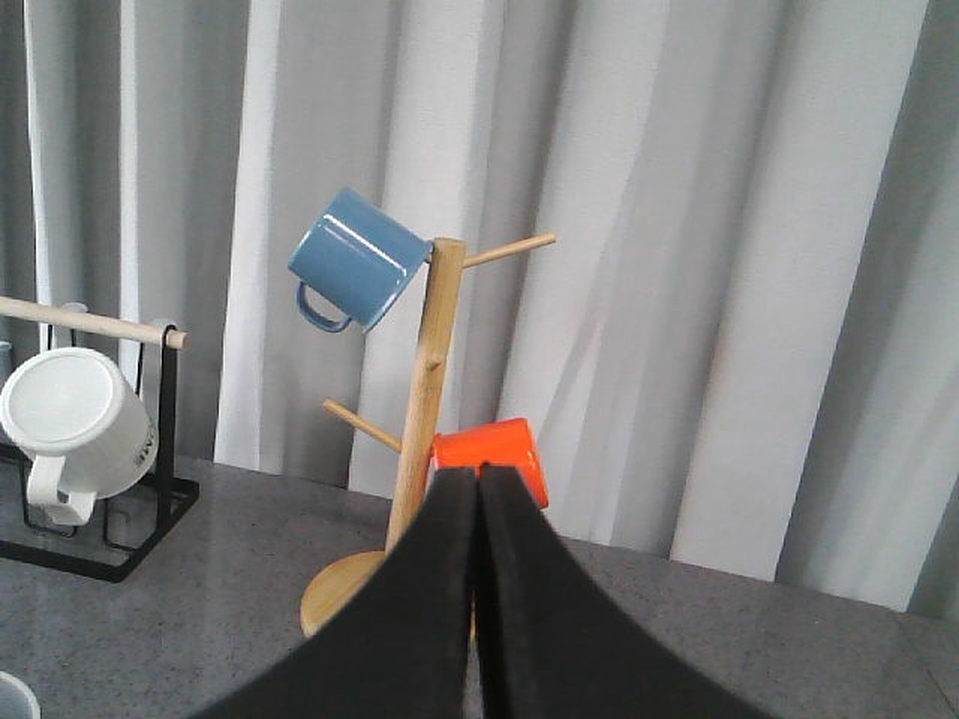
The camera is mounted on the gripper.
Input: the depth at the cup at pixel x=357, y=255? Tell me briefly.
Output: From the lens, the cup at pixel x=357, y=255 is about 17 inches away.
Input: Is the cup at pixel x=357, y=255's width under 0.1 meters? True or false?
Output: True.
